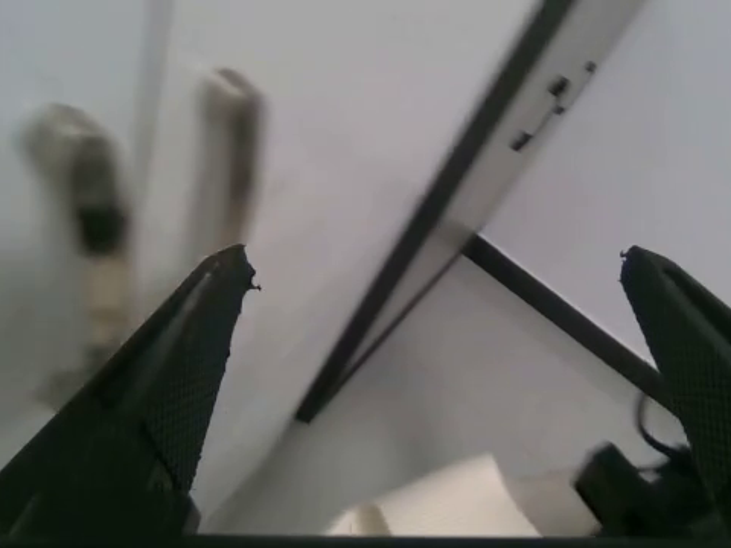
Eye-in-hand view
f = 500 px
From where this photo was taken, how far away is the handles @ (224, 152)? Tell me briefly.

Measured from the camera, the handles @ (224, 152) is 0.204 m away.

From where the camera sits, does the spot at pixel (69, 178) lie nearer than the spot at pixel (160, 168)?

yes

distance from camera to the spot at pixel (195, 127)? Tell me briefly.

The range from the camera to the spot at pixel (195, 127) is 0.182 m.

